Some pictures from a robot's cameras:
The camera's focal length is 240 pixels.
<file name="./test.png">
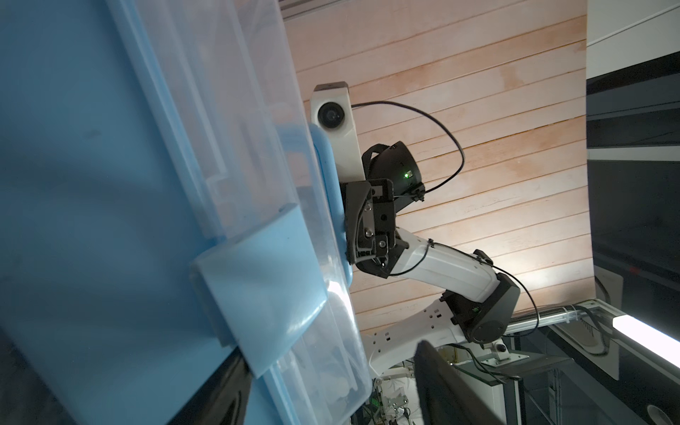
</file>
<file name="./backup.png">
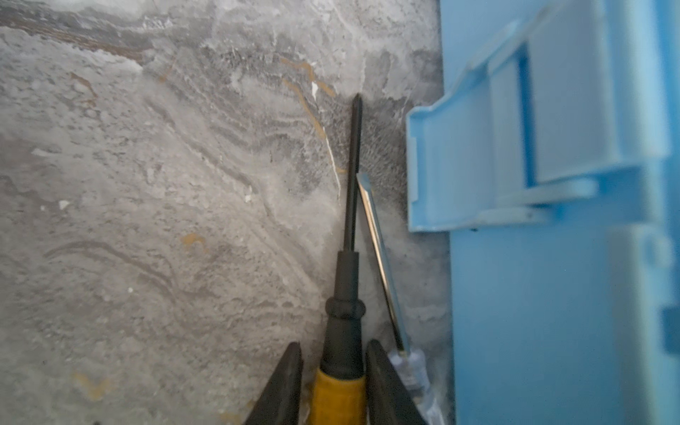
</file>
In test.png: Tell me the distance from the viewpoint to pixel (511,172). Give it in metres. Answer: 0.744
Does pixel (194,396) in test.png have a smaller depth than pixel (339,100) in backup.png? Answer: yes
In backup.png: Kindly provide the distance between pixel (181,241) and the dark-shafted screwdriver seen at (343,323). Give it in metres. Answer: 0.072
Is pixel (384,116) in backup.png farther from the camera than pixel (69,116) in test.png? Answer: yes
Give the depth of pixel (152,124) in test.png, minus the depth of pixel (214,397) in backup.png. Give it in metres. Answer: -0.023
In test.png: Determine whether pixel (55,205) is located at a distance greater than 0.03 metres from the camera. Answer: yes
